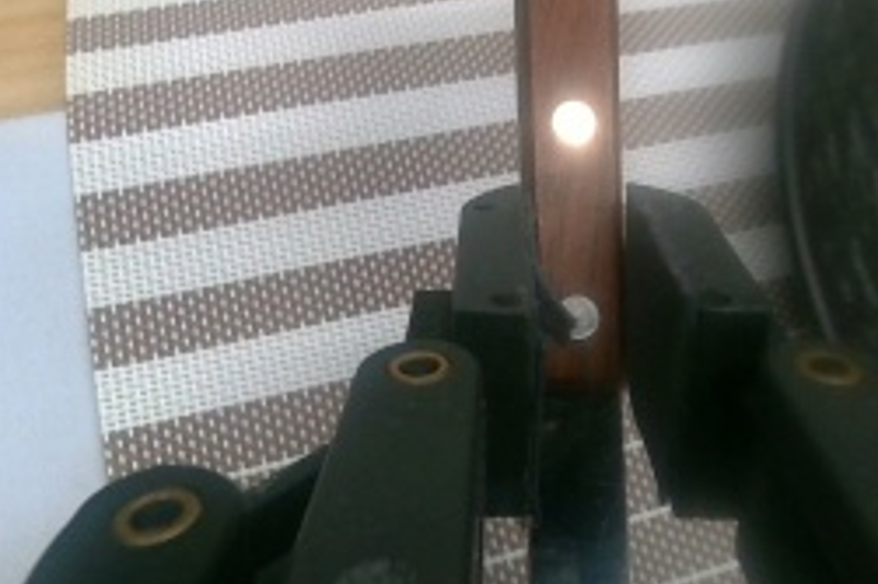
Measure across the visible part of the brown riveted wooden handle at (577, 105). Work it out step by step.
Physical span ≈ 1.3 cm
Edge pixels: (524, 107), (618, 105)
Span in pixels = √((618 - 524)² + (107 - 105)²) = 94 px
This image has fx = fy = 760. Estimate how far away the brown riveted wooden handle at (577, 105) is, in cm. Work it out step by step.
Depth = focal length · physical span / span in pixels = 760 · 1.3 / 94 = 10.5 cm
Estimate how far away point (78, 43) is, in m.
0.157
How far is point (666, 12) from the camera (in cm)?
17.7
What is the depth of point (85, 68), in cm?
15.4
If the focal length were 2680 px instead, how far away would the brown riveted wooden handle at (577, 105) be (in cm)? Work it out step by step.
Depth = focal length · physical span / span in pixels = 2680 · 1.3 / 94 = 37.1 cm
